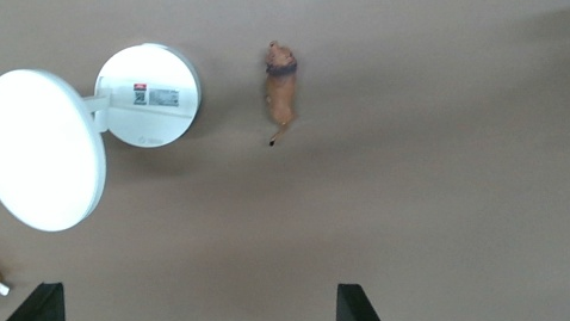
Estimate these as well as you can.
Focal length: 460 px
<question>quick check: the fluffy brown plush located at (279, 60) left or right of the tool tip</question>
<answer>Right</answer>
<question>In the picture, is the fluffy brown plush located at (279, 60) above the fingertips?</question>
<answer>Yes</answer>
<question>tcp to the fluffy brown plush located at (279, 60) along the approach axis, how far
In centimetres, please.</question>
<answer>32.0 cm</answer>
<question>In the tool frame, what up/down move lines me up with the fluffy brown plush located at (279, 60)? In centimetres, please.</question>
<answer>Up: 9.6 cm</answer>
